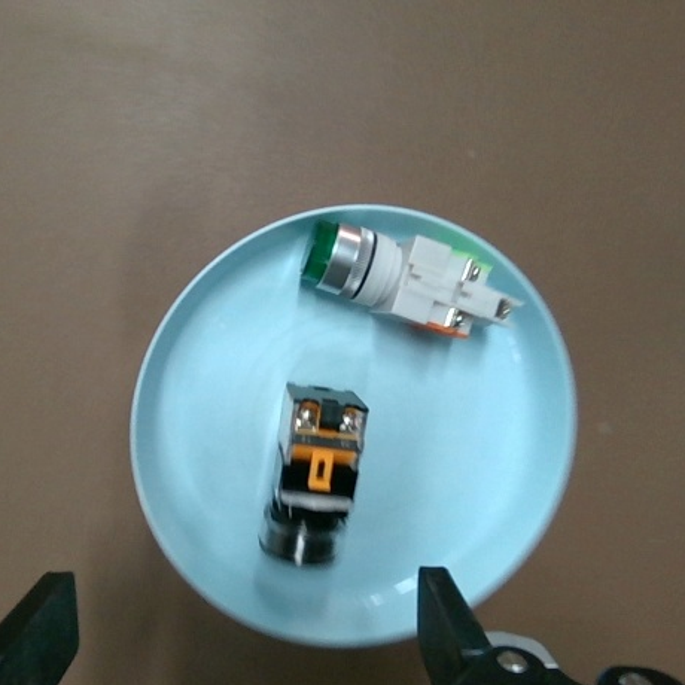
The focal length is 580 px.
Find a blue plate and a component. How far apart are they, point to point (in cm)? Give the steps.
Blue plate: at (469, 432), depth ≈ 25.5 cm
Component: at (420, 282), depth ≈ 21.1 cm
Offset across the image ≈ 6.8 cm
Depth offset = 25.5 - 21.1 = 4.4 cm
Distance = √(offset across the image² + depth offset²) = √(6.8² + 4.4²) = 8.1 cm
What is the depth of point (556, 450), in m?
0.249
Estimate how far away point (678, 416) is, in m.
0.270
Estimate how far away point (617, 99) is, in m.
0.246
